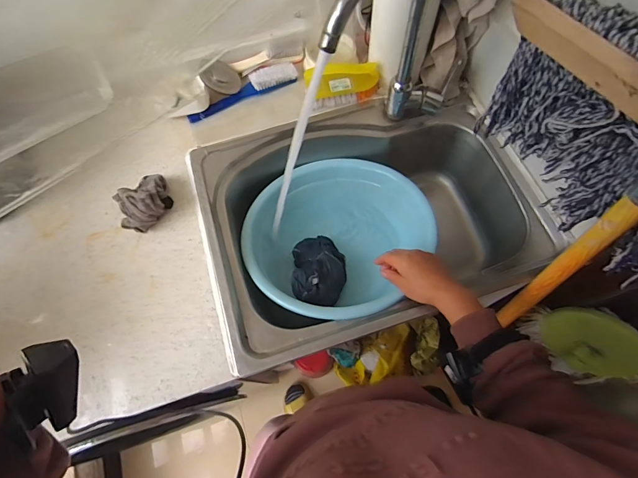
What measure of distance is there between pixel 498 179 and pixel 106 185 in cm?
71.3

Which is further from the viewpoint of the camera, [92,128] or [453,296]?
[92,128]

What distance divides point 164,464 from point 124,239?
1.727 m

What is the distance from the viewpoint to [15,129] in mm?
328

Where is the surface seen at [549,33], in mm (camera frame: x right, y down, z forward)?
(238, -213, 373)

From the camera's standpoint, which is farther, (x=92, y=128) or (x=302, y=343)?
(x=92, y=128)

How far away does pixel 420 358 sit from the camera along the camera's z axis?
1.156 m

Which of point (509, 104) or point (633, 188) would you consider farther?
point (509, 104)

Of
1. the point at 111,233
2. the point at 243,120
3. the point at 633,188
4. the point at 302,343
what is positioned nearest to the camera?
the point at 633,188

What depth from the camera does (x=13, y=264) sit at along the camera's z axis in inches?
24.62

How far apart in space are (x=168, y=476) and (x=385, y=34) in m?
2.122

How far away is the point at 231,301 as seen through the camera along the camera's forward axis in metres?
0.575

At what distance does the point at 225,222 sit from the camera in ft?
2.107

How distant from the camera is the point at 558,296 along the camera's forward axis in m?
0.674

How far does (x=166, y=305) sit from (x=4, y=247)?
1.053ft

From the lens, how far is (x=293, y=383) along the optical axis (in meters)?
1.319

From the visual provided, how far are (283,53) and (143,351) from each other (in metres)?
0.602

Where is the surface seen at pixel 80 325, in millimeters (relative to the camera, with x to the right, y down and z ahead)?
(-378, 137, 579)

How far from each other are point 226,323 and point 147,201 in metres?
0.233

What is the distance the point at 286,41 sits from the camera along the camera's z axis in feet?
2.367

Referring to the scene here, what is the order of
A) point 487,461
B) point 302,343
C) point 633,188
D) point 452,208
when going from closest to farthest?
1. point 487,461
2. point 633,188
3. point 302,343
4. point 452,208

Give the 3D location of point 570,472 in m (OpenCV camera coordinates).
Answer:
(0.156, 0.145, 0.224)

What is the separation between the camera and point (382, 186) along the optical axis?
71.9 centimetres
